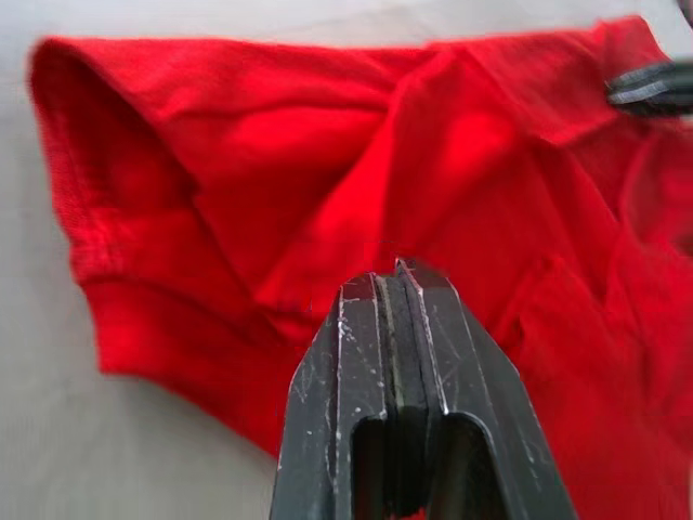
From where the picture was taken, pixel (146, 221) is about 109 mm away.
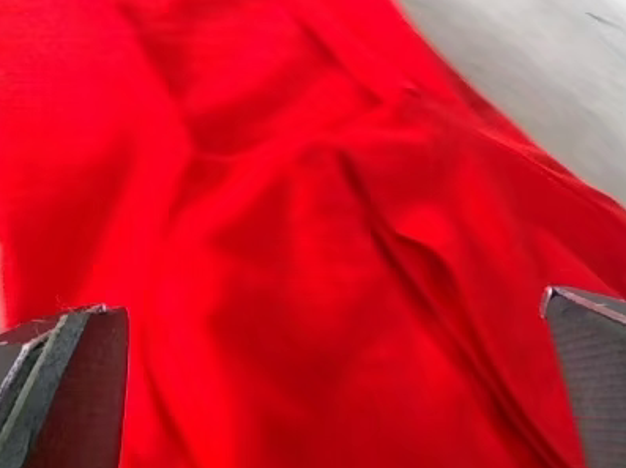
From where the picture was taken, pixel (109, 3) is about 190 mm away.
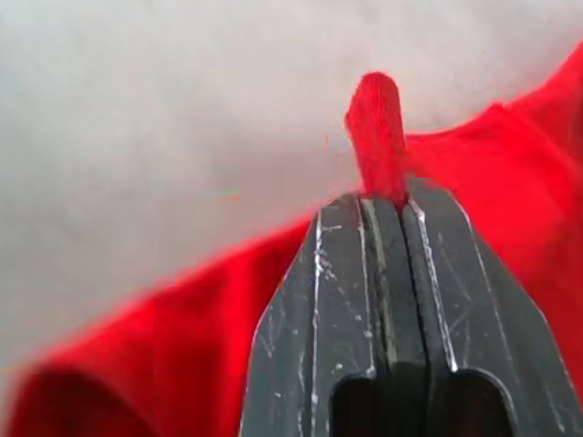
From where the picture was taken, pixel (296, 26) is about 186 mm away.
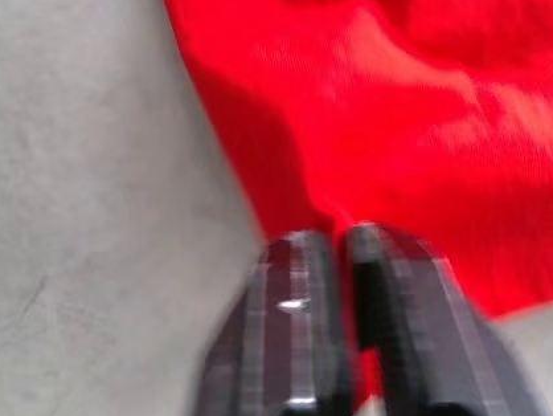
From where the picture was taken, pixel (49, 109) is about 121 mm away.
